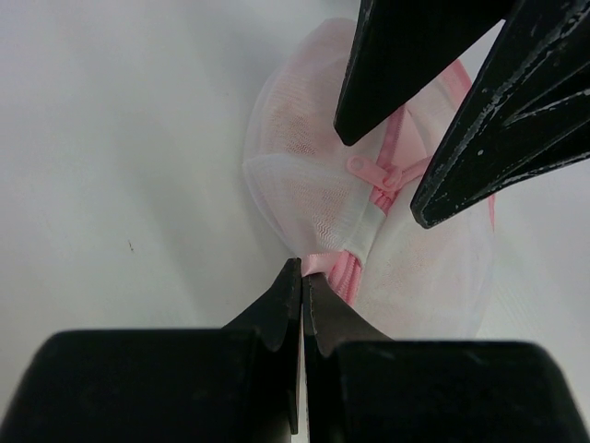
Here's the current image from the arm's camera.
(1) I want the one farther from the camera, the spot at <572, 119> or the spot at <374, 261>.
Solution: the spot at <374, 261>
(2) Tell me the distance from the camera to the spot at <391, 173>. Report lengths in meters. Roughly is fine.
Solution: about 0.15 meters
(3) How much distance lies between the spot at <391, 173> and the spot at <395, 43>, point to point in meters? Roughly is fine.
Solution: about 0.05 meters
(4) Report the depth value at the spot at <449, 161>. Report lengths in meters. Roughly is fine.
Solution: about 0.10 meters
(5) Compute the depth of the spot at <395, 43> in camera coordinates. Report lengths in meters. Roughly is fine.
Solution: about 0.13 meters
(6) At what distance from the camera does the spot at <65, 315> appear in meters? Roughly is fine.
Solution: about 0.20 meters
